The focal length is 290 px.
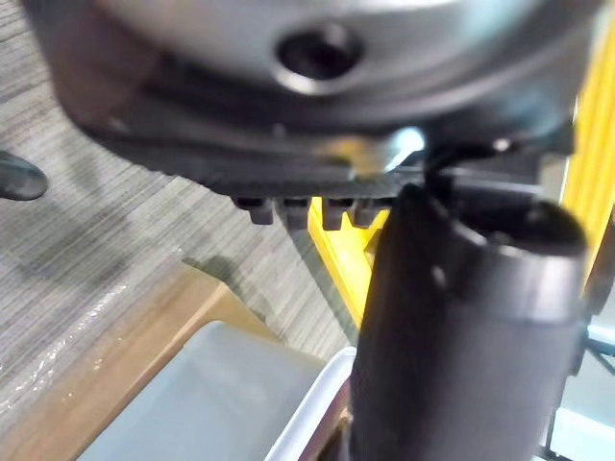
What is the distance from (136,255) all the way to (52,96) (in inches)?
13.45

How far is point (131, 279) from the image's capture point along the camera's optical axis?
2.207 feet

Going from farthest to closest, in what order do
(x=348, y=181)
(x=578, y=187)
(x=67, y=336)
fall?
(x=67, y=336)
(x=578, y=187)
(x=348, y=181)

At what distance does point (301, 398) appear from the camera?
1.204 ft

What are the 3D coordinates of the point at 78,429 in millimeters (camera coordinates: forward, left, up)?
(494, 427, -318)

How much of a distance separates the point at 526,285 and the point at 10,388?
863 mm

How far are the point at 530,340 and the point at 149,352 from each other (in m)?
0.655

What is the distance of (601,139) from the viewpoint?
11.70 inches

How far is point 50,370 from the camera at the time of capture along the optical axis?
590mm

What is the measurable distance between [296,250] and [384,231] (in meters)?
1.040

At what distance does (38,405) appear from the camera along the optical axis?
0.566 m

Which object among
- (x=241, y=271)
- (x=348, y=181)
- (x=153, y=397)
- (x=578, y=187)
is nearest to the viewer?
(x=348, y=181)

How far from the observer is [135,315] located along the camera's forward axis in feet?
2.104

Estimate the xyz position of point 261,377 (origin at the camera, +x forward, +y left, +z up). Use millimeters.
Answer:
(412, 85, -186)

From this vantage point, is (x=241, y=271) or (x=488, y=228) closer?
(x=488, y=228)

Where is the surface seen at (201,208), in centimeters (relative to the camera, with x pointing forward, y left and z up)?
(76.0, 32.0, 10.5)

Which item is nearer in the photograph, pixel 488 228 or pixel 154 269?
pixel 488 228

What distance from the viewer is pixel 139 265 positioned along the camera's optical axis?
0.681 metres

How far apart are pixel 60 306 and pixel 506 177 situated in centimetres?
79.1

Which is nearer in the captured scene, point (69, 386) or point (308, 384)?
point (308, 384)

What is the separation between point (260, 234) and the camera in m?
0.940

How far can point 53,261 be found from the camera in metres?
0.559

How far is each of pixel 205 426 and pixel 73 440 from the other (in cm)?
29.6
